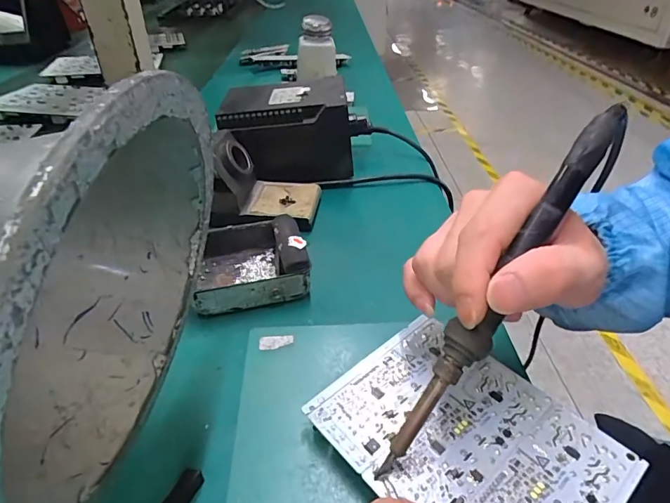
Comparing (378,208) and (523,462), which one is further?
(378,208)

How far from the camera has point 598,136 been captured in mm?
202

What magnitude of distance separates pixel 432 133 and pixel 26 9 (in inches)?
77.03

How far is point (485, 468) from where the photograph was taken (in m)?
0.21

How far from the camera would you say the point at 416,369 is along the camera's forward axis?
0.26m

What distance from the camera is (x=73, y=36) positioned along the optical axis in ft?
3.60

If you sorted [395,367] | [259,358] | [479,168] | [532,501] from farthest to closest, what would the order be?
[479,168], [259,358], [395,367], [532,501]

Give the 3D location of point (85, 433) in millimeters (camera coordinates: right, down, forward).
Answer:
(-112, 81, 195)

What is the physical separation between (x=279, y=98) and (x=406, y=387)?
0.34 meters

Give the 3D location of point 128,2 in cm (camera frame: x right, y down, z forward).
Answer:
(-18.5, -22.3, 39.1)

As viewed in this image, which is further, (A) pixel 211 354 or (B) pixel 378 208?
(B) pixel 378 208

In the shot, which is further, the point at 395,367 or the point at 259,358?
the point at 259,358

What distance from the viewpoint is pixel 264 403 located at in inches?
10.36

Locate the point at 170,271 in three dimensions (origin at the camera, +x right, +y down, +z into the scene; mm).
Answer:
(-92, 11, 243)

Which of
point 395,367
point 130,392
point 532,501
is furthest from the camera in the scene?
point 395,367

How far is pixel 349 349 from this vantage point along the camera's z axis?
294mm

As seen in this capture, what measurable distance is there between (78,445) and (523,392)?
221mm

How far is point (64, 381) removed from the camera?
0.20 meters

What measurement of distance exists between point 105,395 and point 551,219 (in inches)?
9.05

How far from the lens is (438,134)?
2480 millimetres

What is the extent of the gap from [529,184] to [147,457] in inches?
9.52

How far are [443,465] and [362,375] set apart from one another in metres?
0.06

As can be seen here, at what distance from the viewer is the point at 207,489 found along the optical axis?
0.22 m
